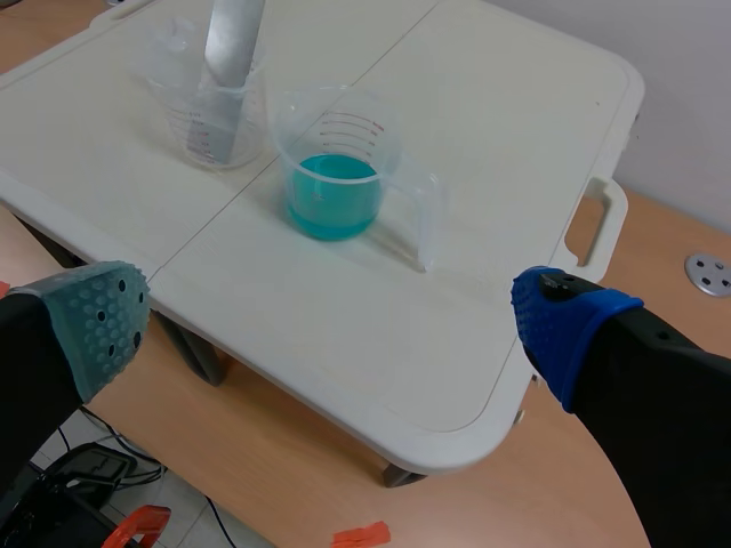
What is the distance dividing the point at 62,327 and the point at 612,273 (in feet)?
2.308

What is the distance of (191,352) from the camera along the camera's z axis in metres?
0.443

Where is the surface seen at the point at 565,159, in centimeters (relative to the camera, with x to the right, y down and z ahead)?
(19.5, -11.3, 44.8)

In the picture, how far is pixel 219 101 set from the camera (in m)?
0.336

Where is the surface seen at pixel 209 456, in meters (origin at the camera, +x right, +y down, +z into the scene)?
(-0.175, 0.199, 0.478)

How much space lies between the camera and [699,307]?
0.637 metres

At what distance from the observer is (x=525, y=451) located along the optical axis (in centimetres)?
51.2

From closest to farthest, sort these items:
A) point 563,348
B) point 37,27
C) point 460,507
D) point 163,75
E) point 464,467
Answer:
point 563,348, point 464,467, point 163,75, point 460,507, point 37,27

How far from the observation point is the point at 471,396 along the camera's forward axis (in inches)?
12.35

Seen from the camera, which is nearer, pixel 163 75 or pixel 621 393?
pixel 621 393

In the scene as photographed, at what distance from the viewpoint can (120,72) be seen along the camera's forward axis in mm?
439

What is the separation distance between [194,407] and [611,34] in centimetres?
71.7

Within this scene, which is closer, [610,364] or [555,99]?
[610,364]

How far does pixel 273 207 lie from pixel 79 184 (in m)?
0.162

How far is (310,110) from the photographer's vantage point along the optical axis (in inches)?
13.63

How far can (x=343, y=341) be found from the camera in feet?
1.065

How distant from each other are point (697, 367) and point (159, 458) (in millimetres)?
526
